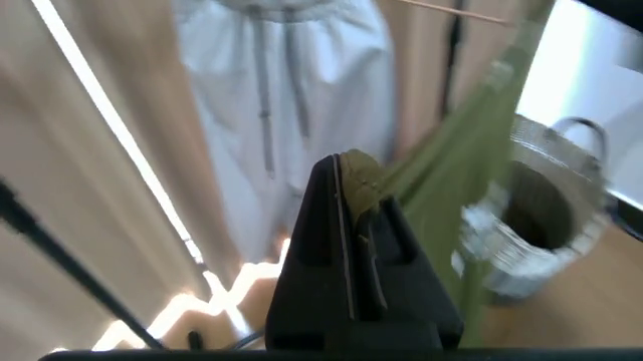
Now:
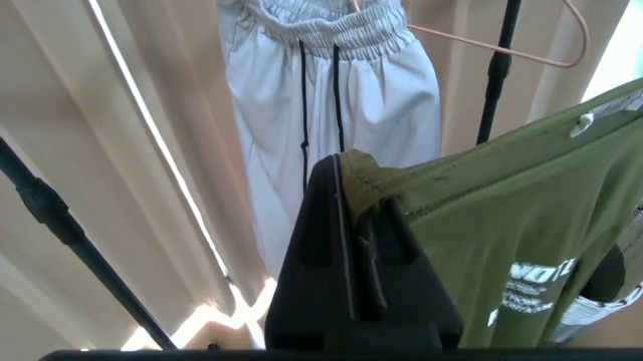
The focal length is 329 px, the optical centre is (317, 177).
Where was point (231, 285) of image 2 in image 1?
[206, 271]
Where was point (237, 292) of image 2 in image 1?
[213, 277]
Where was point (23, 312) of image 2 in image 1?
out of view
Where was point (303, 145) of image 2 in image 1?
[264, 115]
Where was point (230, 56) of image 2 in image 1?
[182, 28]
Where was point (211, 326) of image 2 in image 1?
[189, 315]
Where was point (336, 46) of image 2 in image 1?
[289, 8]
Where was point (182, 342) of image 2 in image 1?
[160, 332]
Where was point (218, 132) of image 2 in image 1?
[179, 114]
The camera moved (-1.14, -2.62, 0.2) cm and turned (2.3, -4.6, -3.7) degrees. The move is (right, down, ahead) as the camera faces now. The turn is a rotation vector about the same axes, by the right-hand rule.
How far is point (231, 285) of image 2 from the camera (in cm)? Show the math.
Match in image 1: (206, 271)
Lens distortion: small
Without the rotation = (206, 271) rotated by (-2.3, 4.6, 3.7) degrees = (227, 277)
Parallax in y = 277 − 285 = -8 px, too small to triangulate
Depth ≈ 105.0 cm
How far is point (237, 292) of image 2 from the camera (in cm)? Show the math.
Match in image 1: (213, 277)
Lens distortion: small
Without the rotation = (213, 277) rotated by (-2.3, 4.6, 3.7) degrees = (234, 283)
Parallax in y = 283 − 292 = -9 px, too small to triangulate
Depth ≈ 108.4 cm
